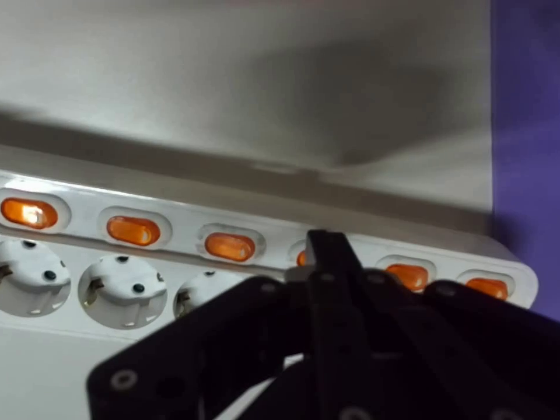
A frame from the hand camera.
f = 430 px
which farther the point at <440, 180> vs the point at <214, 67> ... the point at <440, 180>
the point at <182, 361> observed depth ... 8.9 cm
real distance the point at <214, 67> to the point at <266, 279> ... 11.0 cm
